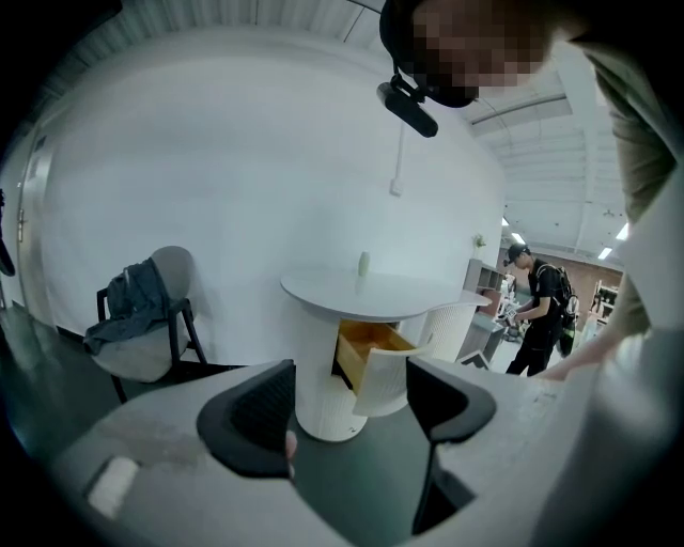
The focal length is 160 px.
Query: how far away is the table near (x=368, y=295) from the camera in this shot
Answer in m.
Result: Somewhere near 0.488 m.
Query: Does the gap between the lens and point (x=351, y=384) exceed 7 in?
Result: Yes
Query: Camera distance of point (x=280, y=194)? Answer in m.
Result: It's roughly 0.727 m from the lens.
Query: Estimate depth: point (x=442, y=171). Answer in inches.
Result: Close to 42.5 in.
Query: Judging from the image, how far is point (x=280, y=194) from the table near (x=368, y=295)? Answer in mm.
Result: Around 655 mm.
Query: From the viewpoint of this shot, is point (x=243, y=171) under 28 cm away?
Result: No
